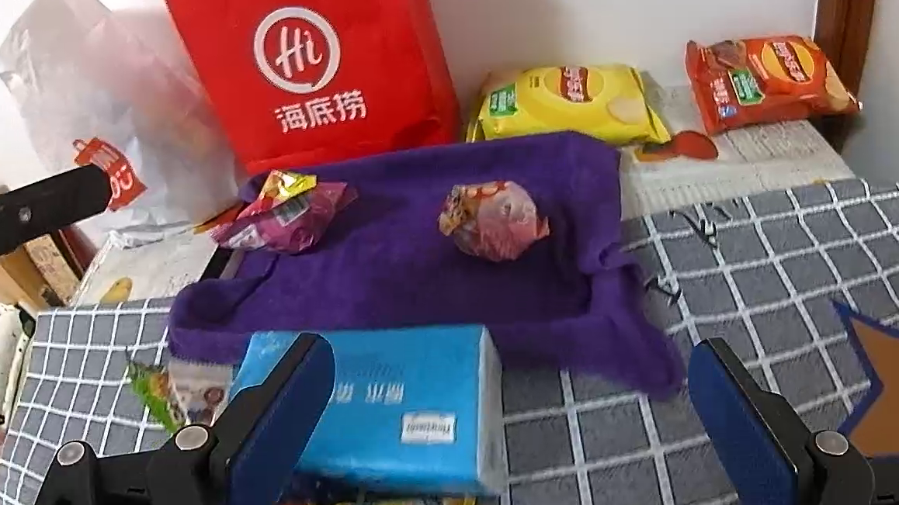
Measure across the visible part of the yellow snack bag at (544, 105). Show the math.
Physical span ≈ 16.4 cm
Edges: (480, 105), (648, 105)
Span in the image = 648 - 480 = 168 px
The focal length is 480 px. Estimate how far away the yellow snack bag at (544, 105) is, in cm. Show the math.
Distance from the camera = focal length × physical span / span in the image = 480 × 16.4 / 168 = 46.9 cm
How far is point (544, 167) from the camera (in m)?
0.416
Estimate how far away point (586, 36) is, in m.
0.496
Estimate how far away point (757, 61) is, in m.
0.455
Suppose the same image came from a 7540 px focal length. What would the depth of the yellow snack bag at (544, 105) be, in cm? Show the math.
Distance from the camera = focal length × physical span / span in the image = 7540 × 16.4 / 168 = 736.0 cm
